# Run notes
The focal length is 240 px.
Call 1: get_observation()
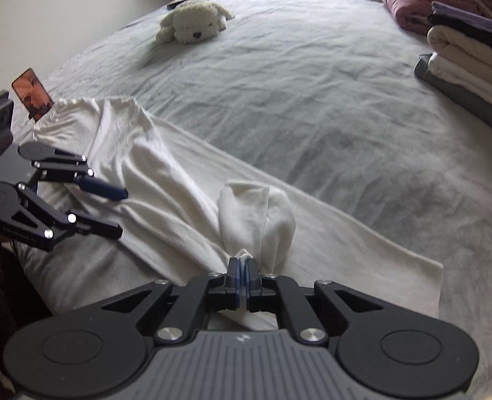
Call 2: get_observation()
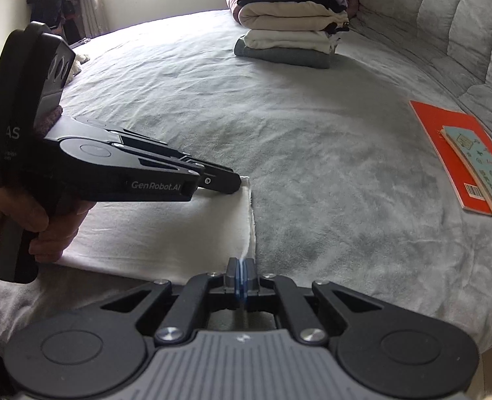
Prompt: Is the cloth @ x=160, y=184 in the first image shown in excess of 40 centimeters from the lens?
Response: Nope

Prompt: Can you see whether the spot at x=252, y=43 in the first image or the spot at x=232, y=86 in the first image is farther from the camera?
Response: The spot at x=252, y=43 in the first image

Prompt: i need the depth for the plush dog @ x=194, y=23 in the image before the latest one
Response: 49.2 centimeters

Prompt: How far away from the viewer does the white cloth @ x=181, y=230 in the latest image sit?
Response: 18.0 centimeters

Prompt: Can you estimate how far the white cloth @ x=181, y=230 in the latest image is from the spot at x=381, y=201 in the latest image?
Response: 16.8 centimeters

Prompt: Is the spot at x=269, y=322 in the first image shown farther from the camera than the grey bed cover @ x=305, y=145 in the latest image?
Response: Nope

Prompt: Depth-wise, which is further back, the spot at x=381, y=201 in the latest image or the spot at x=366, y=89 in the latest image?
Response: The spot at x=366, y=89 in the latest image

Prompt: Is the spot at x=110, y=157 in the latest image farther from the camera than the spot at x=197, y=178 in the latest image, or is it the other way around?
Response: The spot at x=197, y=178 in the latest image

